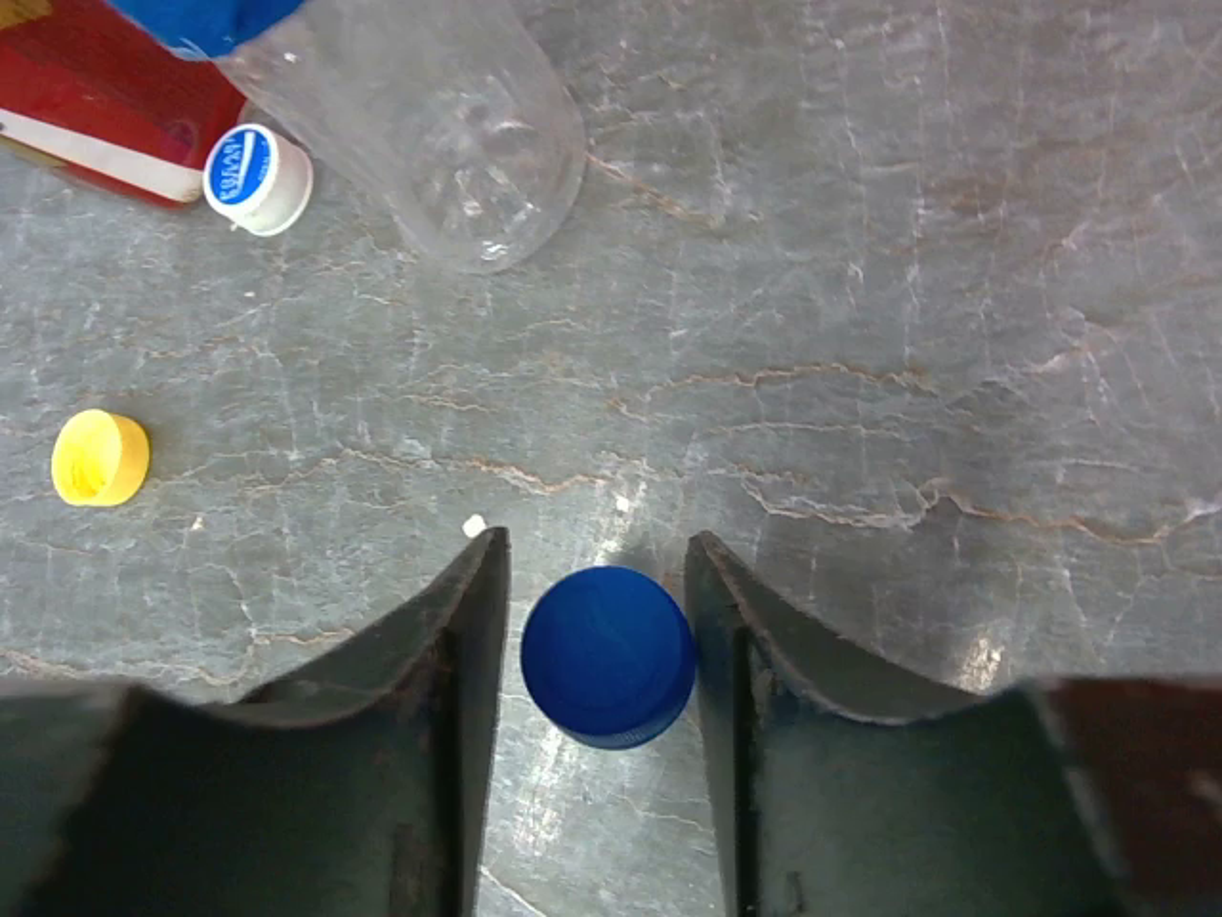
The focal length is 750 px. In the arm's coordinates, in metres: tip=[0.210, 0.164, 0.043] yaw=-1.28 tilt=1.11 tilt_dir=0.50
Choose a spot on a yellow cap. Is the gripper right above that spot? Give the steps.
Yellow cap: pixel (100, 459)
Spot straight below the gripper: (647, 557)
Error right in the image ≈ -0.183 m
Error up in the image ≈ 0.035 m
Image right, in the arm's axes = (cos(yaw), sin(yaw)) = (cos(-1.28), sin(-1.28)) = (0.287, -0.958)
Image up, in the arm's axes = (-sin(yaw), cos(yaw)) = (0.958, 0.287)
Move = error right * image right + error up * image up = -0.183 * (0.287, -0.958) + 0.035 * (0.958, 0.287) = (-0.019, 0.185) m
New position = tip + move = (0.210, 0.164) + (-0.019, 0.185) = (0.191, 0.349) m
Distance to move = sqrt((-0.019)^2 + 0.185^2) = 0.186 m
Lined up (within 0.02 m)? 0.186 >= 0.02, so no
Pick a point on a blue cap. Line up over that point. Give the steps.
Blue cap: pixel (608, 650)
Spot straight below the gripper: (647, 557)
Error right in the image ≈ 0.006 m, after correcting for the viewing angle (in raw pixels, the point is left of the landing spot)
Error up in the image ≈ -0.019 m
Image right, in the arm's axes = (cos(yaw), sin(yaw)) = (cos(-1.28), sin(-1.28)) = (0.287, -0.958)
Image up, in the arm's axes = (-sin(yaw), cos(yaw)) = (0.958, 0.287)
Move = error right * image right + error up * image up = 0.006 * (0.287, -0.958) + (-0.019) * (0.958, 0.287) = (-0.016, -0.011) m
New position = tip + move = (0.210, 0.164) + (-0.016, -0.011) = (0.194, 0.153) m
Distance to move = sqrt((-0.016)^2 + (-0.011)^2) = 0.019 m
Lined up to begin with (within 0.02 m)? 0.019 < 0.02, so yes
